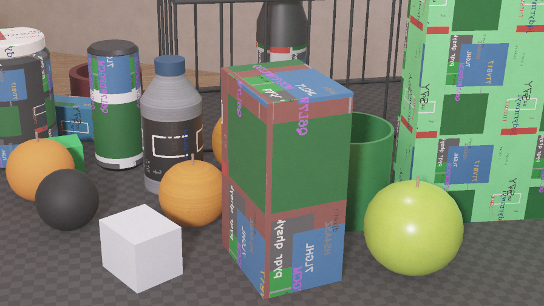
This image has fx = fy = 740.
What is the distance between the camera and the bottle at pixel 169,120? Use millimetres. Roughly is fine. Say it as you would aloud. seven hundred eighteen millimetres
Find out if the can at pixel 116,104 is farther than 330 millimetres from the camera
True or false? true
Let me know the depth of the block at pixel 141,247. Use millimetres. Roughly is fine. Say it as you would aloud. five hundred seventy-nine millimetres
